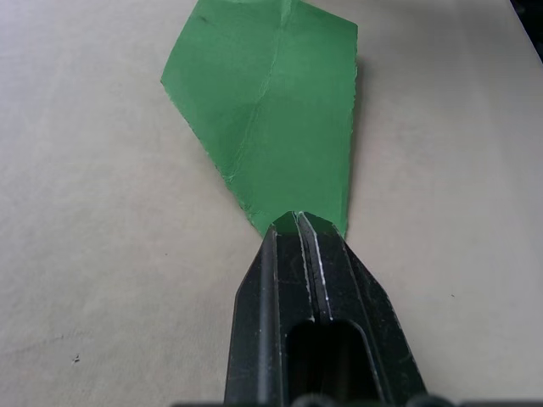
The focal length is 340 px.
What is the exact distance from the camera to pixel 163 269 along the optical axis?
90mm

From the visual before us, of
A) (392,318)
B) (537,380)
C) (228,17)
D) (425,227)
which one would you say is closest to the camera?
(392,318)

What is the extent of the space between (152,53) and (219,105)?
0.048 m

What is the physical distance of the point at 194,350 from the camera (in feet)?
0.262

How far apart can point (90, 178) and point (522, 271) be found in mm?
140

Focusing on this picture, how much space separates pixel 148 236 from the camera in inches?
3.76

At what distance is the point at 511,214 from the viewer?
0.394 feet

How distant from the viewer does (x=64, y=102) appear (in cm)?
11.9

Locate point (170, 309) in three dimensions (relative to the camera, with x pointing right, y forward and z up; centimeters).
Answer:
(-2.6, 8.5, -2.7)

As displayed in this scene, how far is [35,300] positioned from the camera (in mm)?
81

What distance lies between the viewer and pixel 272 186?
110mm

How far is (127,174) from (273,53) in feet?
0.234

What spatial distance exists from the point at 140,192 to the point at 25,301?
0.041 meters

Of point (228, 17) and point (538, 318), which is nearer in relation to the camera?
point (538, 318)

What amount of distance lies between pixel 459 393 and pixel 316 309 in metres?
0.054

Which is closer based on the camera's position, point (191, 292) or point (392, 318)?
point (392, 318)

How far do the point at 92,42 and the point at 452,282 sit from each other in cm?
16.7

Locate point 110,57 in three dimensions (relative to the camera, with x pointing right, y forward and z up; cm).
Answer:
(-6.7, 13.7, 6.1)

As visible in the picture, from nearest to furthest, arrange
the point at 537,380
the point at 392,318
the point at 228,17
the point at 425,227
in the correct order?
the point at 392,318, the point at 537,380, the point at 425,227, the point at 228,17

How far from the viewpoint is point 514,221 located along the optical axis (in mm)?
118

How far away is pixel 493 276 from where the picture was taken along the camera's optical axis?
0.103 m

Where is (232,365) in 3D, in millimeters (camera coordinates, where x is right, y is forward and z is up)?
(-7, 56, -27)

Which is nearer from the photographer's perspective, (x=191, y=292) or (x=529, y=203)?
(x=191, y=292)
